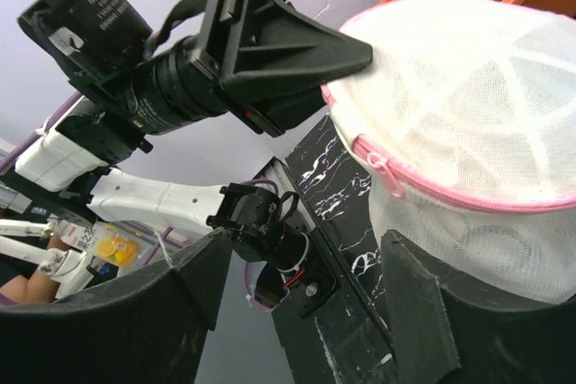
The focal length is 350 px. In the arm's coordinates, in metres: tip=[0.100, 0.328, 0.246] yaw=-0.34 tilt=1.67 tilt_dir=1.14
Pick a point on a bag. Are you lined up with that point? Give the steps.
Bag: pixel (496, 118)
Spot straight below the gripper: (505, 381)
Offset right in the image: about 0.088 m (as if seen from straight overhead; perspective puts the point's pixel left of the landing spot)
Offset up in the image: about 0.030 m
Image right, in the arm's axes = (cos(yaw), sin(yaw)) = (cos(-0.34), sin(-0.34)) = (0.943, -0.333)
Image up, in the arm's axes = (-sin(yaw), cos(yaw)) = (0.333, 0.943)
Move = offset right * image right + offset up * image up = 0.088 * (0.943, -0.333) + 0.030 * (0.333, 0.943) = (0.093, -0.001) m
New position = tip + move = (0.100, 0.328) + (0.093, -0.001) = (0.193, 0.327) m
Length of the move = sqrt(0.093^2 + (-0.001)^2) = 0.093 m
Lined up (within 0.02 m)? 0.093 >= 0.02, so no
